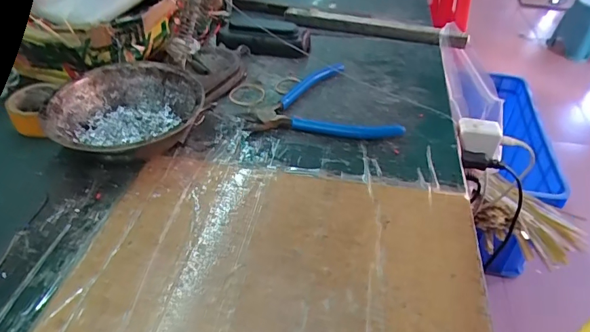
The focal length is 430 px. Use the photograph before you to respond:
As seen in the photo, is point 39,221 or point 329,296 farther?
point 39,221

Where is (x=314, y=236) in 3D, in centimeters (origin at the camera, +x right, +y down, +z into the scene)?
(1.4, 4.9, 30.4)

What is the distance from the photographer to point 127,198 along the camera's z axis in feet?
1.073

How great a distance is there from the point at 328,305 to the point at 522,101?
1460mm

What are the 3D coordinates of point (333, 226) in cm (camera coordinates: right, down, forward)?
(2.7, 4.3, 31.1)

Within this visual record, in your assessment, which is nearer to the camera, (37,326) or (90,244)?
(37,326)

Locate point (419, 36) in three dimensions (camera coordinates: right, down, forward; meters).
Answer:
(0.160, -0.167, 0.559)

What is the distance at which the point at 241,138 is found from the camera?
15.44 inches

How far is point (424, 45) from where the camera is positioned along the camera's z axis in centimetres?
54.9

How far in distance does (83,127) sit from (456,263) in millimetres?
325

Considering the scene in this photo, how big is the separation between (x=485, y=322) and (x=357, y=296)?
0.249 feet

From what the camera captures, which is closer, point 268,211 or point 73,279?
point 73,279

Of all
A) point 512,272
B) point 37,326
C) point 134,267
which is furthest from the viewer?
point 512,272

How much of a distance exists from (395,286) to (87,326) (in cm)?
18.4

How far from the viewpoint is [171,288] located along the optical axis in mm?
268

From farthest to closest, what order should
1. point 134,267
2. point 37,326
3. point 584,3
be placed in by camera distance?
point 584,3 > point 134,267 > point 37,326

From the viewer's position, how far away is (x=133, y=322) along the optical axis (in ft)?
0.822

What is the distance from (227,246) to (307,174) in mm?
96

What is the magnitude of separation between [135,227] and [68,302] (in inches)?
2.55

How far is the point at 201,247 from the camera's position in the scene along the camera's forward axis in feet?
0.958

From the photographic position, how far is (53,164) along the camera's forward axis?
0.362 metres

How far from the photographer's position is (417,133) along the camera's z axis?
1.322 ft

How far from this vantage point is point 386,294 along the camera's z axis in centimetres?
27.1
